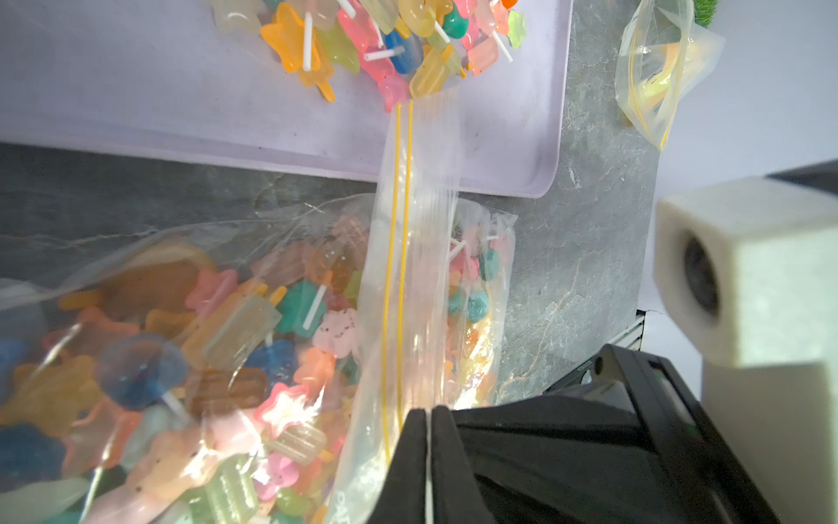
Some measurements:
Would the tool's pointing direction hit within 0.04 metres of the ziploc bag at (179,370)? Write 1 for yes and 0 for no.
0

